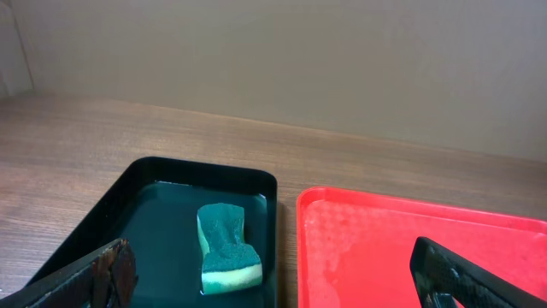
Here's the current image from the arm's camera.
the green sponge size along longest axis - 9.3 centimetres.
